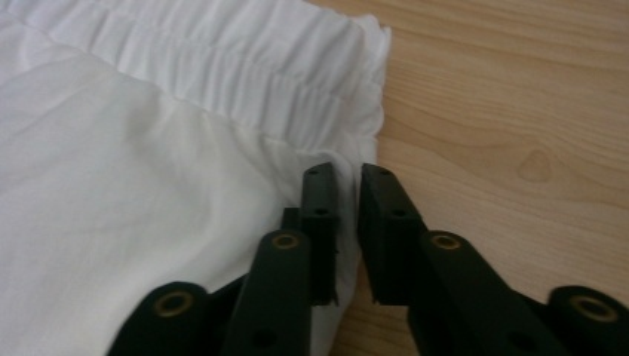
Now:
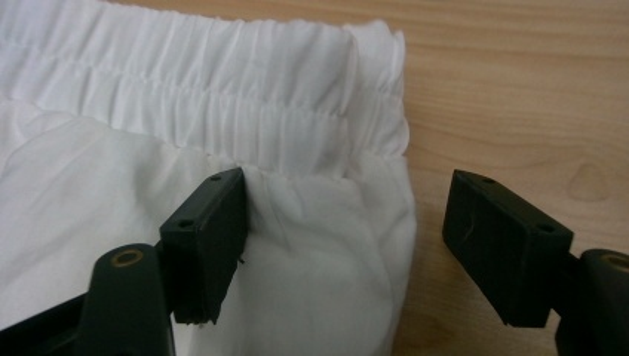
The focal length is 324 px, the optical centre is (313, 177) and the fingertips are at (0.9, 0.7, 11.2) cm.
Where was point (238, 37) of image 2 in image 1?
[256, 1]
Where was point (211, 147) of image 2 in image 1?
[209, 103]
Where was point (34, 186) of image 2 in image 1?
[30, 113]
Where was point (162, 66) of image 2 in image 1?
[174, 16]
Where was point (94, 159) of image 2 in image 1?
[94, 97]
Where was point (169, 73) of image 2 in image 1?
[180, 25]
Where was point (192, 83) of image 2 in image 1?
[199, 37]
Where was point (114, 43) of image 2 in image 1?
out of view
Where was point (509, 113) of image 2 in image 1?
[479, 100]
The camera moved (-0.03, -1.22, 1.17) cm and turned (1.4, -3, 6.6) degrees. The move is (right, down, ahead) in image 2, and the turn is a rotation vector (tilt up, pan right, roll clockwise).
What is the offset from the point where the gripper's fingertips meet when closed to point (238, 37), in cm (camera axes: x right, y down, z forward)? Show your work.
In image 1: (256, 1)
Lens distortion: small
With the camera's turn undone = (256, 1) rotated by (-1.4, 3, -6.6) degrees = (255, 19)
Parallax in y = 19 − 37 = -18 px
Pixels from centre = 19 − 177 = -158 px
Depth = (focal length × move down − pixels from centre × move ahead) ÷ parallax = (324 × (-1.22) − (-158) × 1.17) ÷ (-18) = (-395.28 − (-184.86)) ÷ (-18) = -210.42 ÷ (-18) = 11.7 cm
Right of the camera = (x − centre x) × depth ÷ focal length = (238 − 313) × 11.7 ÷ 324 = -2.7 cm
Down from the camera = (y − centre y) × depth ÷ focal length = (37 − 177) × 11.7 ÷ 324 = -5.1 cm
Offset = (right, down, depth) − fingertips = (-2.7, -5.1, 11.7) − (0.9, 0.7, 11.2) = (-3.6, -5.8, 0.5) cm
Would the fingertips close on that exact spot? no
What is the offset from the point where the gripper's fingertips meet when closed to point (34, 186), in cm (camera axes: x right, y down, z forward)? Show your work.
In image 1: (30, 113)
Lens distortion: small
With the camera's turn undone = (30, 113) rotated by (-1.4, 3, -6.6) degrees = (55, 154)
Parallax in y = 154 − 186 = -32 px
Pixels from centre = 154 − 177 = -23 px
Depth = (focal length × move down − pixels from centre × move ahead) ÷ parallax = (324 × (-1.22) − (-23) × 1.17) ÷ (-32) = (-395.28 − (-26.91)) ÷ (-32) = -368.37 ÷ (-32) = 11.5 cm
Right of the camera = (x − centre x) × depth ÷ focal length = (34 − 313) × 11.5 ÷ 324 = -9.9 cm
Down from the camera = (y − centre y) × depth ÷ focal length = (186 − 177) × 11.5 ÷ 324 = 0.3 cm
Offset = (right, down, depth) − fingertips = (-9.9, 0.3, 11.5) − (0.9, 0.7, 11.2) = (-10.8, -0.4, 0.3) cm
Would the fingertips close on that exact spot? no
